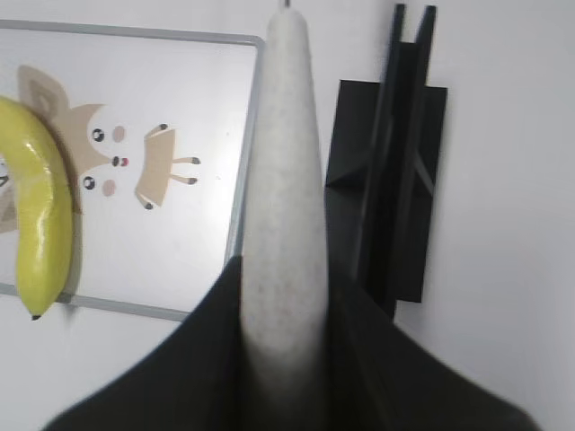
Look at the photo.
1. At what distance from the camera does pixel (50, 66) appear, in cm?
36.2 cm or so.
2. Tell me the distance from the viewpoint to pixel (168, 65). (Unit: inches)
13.7 in.
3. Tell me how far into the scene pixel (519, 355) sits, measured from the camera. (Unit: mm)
300 mm from the camera.
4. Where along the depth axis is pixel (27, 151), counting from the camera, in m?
Close to 0.326 m.
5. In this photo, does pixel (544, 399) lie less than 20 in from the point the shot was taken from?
yes
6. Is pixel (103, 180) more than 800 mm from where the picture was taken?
no
